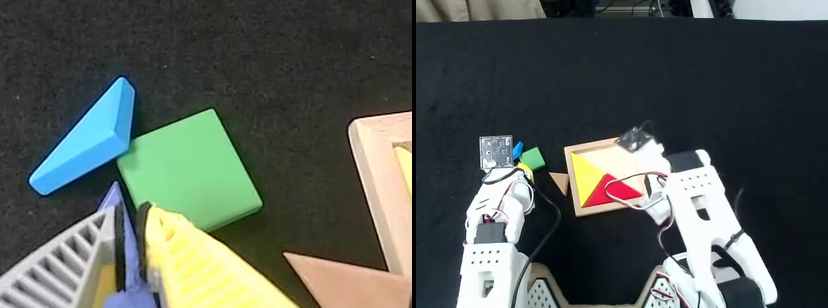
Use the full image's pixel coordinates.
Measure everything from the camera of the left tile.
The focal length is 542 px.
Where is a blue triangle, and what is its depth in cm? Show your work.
Pixel: (86, 141)
Edge pixels: (52, 192), (134, 101)
Apparent span = √((134 - 52)² + (192 - 101)²) = 122 px
Actual span ≈ 4.0 cm
Depth = focal length × actual span / apparent span = 542 × 4.0 / 122 = 17.8 cm
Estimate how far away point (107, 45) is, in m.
0.20
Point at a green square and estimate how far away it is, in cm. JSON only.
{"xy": [188, 167], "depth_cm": 16.8}
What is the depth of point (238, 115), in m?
0.19
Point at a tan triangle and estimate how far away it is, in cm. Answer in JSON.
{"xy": [355, 302], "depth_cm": 15.6}
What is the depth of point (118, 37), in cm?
19.9
